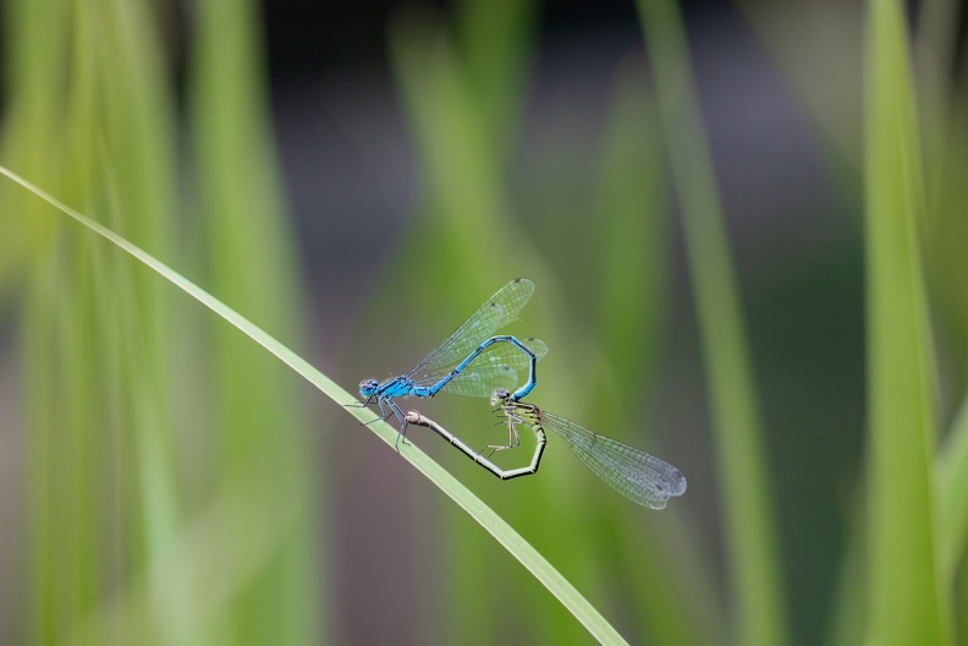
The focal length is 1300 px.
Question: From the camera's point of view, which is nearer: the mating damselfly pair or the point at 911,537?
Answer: The point at 911,537.

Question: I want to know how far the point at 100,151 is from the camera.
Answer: 15.8 cm.

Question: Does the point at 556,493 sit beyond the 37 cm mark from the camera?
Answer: No.

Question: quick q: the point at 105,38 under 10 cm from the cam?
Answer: No.

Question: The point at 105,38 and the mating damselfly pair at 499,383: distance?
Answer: 7.1 cm.

